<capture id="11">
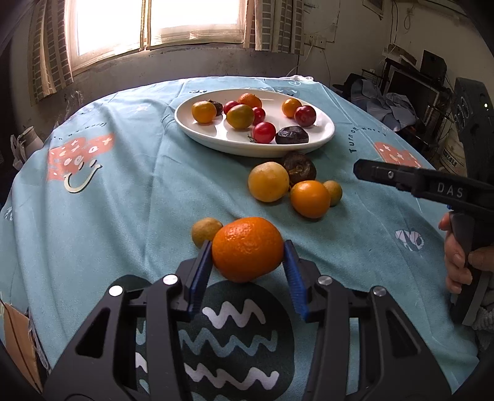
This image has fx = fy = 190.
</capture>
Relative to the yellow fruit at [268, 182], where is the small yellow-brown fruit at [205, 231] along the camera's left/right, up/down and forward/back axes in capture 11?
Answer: 50 mm to the left / 38 mm down / 31 mm back
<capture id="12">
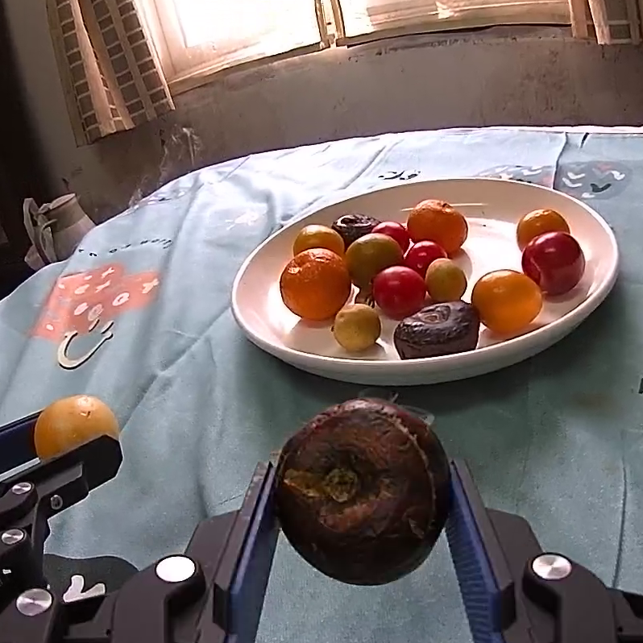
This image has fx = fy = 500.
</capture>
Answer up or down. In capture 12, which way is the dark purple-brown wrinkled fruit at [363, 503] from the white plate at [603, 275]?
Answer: down
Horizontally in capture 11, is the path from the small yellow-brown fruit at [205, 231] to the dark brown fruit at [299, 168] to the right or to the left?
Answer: right
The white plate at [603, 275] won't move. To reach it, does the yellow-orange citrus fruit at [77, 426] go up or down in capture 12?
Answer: up
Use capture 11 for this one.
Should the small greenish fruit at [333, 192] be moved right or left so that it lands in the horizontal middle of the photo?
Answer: left
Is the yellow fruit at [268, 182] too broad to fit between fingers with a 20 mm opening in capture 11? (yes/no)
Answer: yes
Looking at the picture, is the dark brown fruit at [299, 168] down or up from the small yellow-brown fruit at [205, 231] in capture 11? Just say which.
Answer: up
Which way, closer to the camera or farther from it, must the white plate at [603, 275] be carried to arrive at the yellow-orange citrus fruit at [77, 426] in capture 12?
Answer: closer
